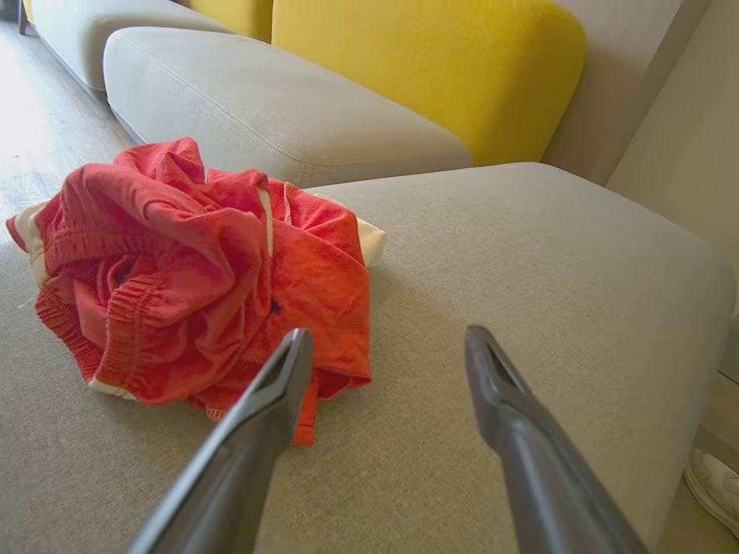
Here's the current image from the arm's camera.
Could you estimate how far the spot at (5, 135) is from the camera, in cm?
It's roughly 115.8 centimeters from the lens.
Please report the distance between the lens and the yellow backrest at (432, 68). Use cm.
Approximately 94.8 centimeters.
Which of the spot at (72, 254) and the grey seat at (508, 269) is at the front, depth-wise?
The spot at (72, 254) is nearer the lens.
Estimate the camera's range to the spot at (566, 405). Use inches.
Around 10.0 inches.
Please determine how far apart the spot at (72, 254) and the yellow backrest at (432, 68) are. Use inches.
Around 38.1 inches.
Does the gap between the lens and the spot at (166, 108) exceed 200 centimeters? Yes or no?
No.
